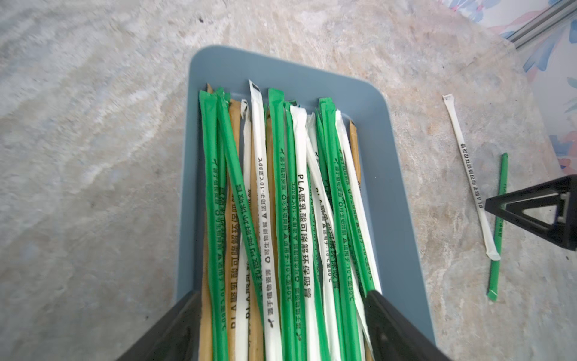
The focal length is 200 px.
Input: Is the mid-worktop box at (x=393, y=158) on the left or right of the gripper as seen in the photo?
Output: right
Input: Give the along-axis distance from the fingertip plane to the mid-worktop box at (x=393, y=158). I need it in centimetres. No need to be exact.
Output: 12
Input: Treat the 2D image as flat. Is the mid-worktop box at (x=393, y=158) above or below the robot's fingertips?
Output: above
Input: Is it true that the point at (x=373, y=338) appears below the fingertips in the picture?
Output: yes
